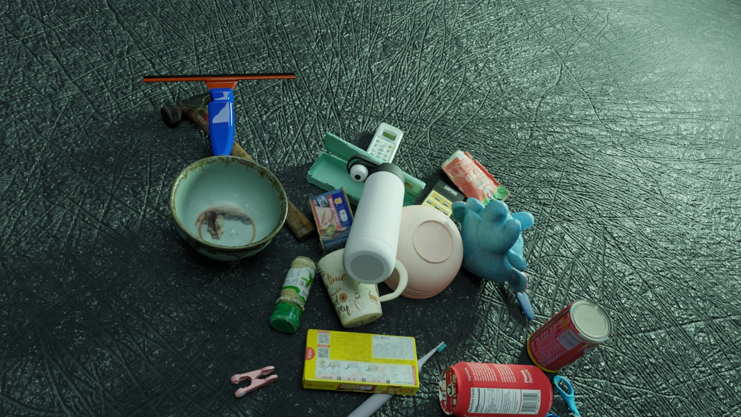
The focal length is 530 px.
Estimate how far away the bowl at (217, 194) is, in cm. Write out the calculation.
Opposite edges: (169, 207), (287, 207)
True size ≈ 16.9 cm
Apparent size = 287 - 169 = 118 px
Distance = focal length × true size / apparent size = 530 × 16.9 / 118 = 75.9 cm
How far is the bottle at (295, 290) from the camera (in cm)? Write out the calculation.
Opposite edges: (304, 256), (281, 332)
True size ≈ 11.2 cm
Apparent size = √((304 - 281)² + (332 - 256)²) = 79 px
Distance = focal length × true size / apparent size = 530 × 11.2 / 79 = 75.1 cm
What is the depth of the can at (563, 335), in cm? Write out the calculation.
Opposite edges: (532, 361), (604, 309)
True size ≈ 13.1 cm
Apparent size = √((604 - 532)² + (361 - 309)²) = 89 px
Distance = focal length × true size / apparent size = 530 × 13.1 / 89 = 78.0 cm
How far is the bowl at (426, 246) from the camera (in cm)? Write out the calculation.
Opposite edges: (427, 206), (427, 298)
True size ≈ 14.3 cm
Apparent size = 298 - 206 = 92 px
Distance = focal length × true size / apparent size = 530 × 14.3 / 92 = 82.4 cm
